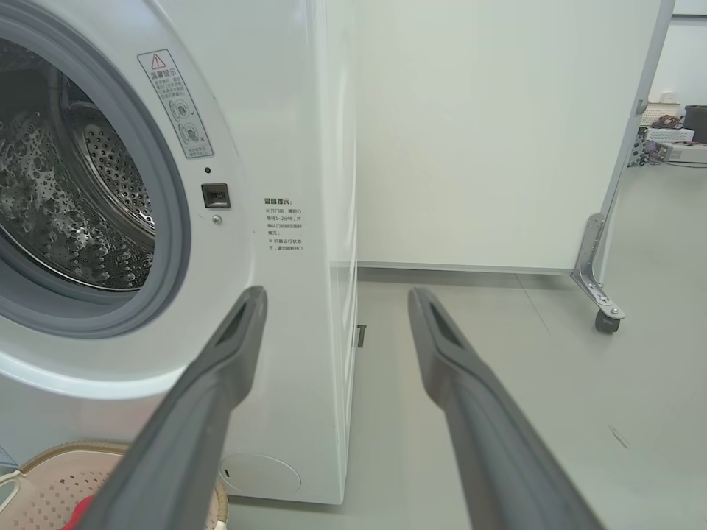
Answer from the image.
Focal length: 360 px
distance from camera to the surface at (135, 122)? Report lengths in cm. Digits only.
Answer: 24.2
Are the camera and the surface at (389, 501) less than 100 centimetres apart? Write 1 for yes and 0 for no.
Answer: 1
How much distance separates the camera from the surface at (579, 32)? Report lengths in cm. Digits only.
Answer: 66.1
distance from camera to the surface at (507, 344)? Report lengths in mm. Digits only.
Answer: 774
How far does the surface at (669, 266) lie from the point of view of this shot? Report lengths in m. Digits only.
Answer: 1.056
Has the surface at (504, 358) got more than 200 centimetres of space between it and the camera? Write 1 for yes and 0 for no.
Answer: 0
